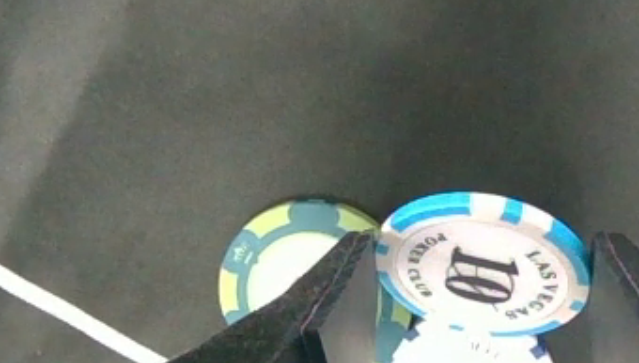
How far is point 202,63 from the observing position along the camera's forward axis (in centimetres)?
16.6

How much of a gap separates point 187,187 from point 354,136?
0.118 feet

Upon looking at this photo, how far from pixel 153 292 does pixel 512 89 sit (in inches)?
3.41

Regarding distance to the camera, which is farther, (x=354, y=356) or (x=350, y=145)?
(x=350, y=145)

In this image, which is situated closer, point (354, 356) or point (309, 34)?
point (354, 356)

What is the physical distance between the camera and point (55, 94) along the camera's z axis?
0.174 meters

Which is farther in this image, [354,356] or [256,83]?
[256,83]

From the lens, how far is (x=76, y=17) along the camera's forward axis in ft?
0.552

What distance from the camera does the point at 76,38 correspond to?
17.0cm

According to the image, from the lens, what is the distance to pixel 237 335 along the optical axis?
0.344 ft

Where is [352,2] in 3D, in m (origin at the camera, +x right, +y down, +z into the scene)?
(0.007, -0.034, 0.157)

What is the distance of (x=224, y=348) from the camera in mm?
100

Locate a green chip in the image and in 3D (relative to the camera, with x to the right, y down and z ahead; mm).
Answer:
(269,254), at (-9, 15, 172)

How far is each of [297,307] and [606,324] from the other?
0.179ft

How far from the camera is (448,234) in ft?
0.494

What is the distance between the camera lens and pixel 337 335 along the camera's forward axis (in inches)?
4.75

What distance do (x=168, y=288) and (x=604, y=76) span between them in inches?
3.95

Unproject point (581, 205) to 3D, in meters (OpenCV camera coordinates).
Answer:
(0.053, 0.005, 0.159)
